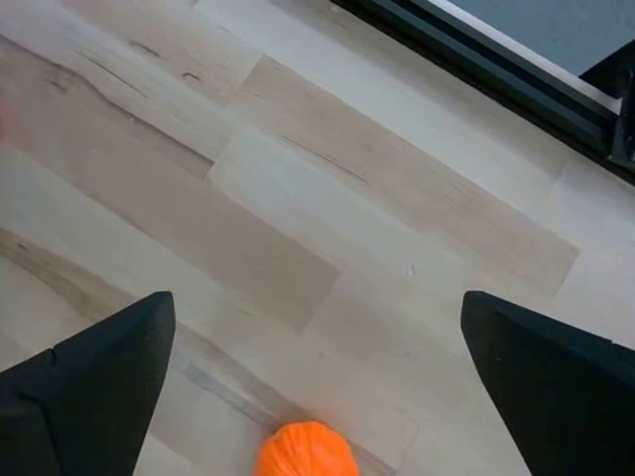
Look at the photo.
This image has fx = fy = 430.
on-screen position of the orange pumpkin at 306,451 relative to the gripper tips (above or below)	below
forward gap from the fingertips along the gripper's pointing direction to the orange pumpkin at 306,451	6.0 centimetres
